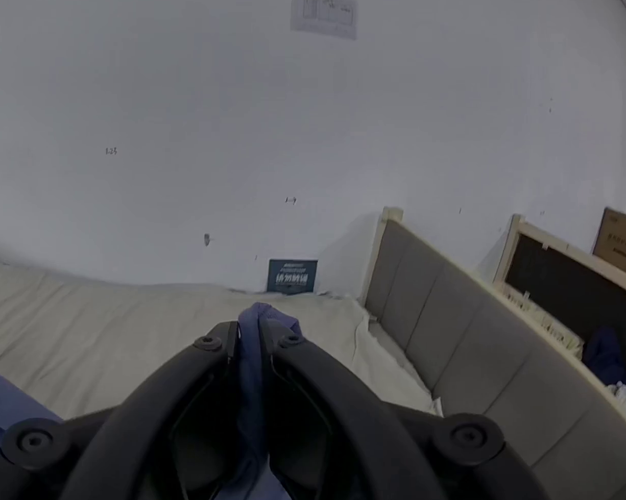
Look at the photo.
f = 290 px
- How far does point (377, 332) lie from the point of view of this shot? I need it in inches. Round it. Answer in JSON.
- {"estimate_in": 33}
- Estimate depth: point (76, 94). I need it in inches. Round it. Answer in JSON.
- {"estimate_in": 24}
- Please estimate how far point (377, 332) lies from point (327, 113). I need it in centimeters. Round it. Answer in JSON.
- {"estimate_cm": 69}
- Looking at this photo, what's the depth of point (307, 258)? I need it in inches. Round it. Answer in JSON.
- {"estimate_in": 41}
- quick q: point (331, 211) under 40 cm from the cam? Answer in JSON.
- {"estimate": false}
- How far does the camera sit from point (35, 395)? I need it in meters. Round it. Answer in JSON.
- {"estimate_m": 0.38}
